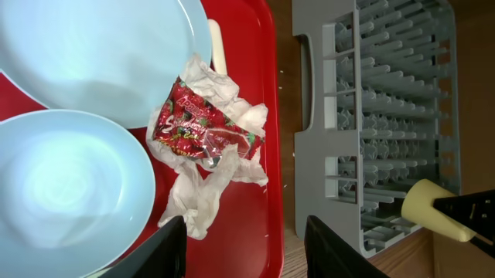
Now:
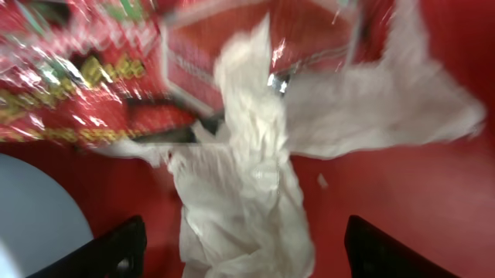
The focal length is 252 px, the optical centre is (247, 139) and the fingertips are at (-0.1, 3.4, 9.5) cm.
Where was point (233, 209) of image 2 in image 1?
[191, 194]
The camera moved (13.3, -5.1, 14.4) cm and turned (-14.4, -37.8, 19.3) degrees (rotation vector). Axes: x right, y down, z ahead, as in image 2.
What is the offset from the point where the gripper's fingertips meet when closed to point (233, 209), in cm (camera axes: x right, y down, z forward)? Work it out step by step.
In image 1: (191, 194)
Lens distortion: small
Without the rotation = (191, 194) rotated by (14.4, 37.8, -19.3) degrees = (375, 117)
Shift in x = 375 - 233 = 142 px
Pixels from centre = 375 - 247 = 128 px
Depth = (focal length * move right - pixels from centre * move ahead) / shift = (252 * 13.3 - 128 * 14.4) / 142 = (3351.6 - 1843.2) / 142 = 1508.4 / 142 = 10.6 cm
Right of the camera = (x - centre x) * depth / focal length = (233 - 247) * 10.6 / 252 = -0.6 cm
Down from the camera = (y - centre y) * depth / focal length = (209 - 139) * 10.6 / 252 = 2.9 cm
Offset = (right, down, depth) - fingertips = (-0.6, 2.9, 10.6) - (-0.1, 3.4, 9.5) = (-0.5, -0.5, 1.1) cm
Between the fingers? maybe
